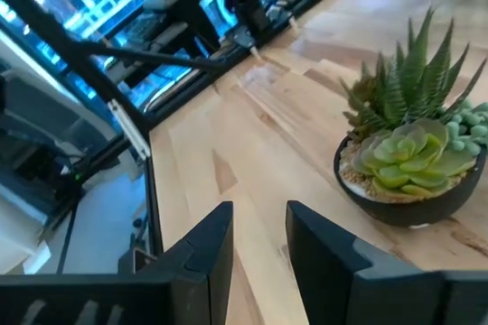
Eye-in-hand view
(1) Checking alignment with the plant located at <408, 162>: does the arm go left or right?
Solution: Right.
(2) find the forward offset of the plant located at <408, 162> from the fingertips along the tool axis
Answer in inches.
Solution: 3.5 in.
